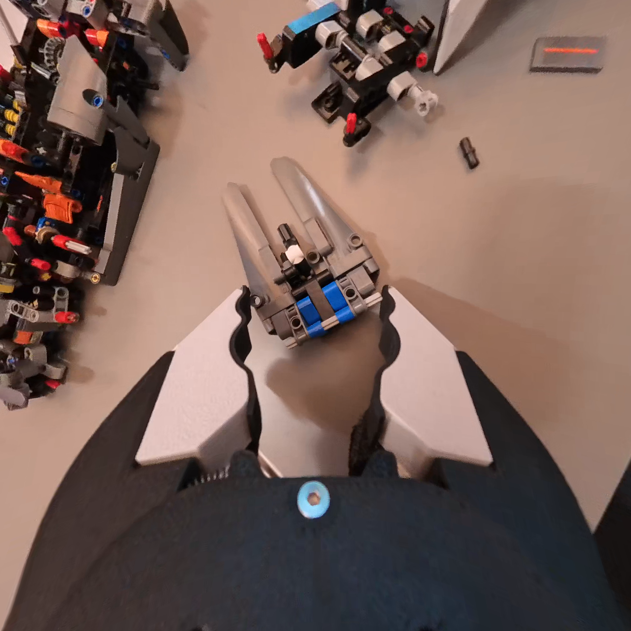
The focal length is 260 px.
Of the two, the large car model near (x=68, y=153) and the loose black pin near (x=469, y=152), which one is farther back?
the large car model

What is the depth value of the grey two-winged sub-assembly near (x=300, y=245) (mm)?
160 millimetres

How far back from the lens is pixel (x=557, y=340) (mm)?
136 millimetres

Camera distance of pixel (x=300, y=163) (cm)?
16.4 centimetres

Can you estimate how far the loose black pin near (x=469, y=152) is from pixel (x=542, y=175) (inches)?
1.6 inches

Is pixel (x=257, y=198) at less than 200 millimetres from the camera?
yes

